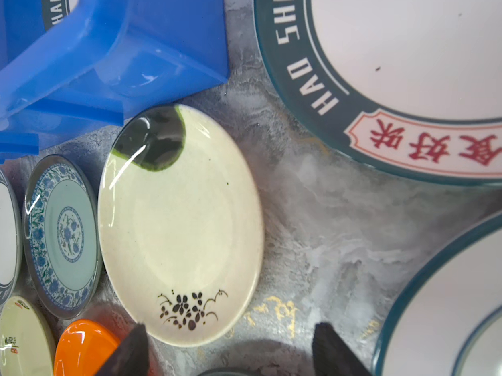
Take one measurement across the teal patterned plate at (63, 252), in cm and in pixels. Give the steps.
True size ≈ 15.1 cm
Edges: (52, 155), (70, 317)
Apparent size = √((70 - 52)² + (317 - 155)²) = 163 px
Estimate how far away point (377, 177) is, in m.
0.129
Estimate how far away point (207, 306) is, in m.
0.181
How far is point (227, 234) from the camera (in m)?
0.176
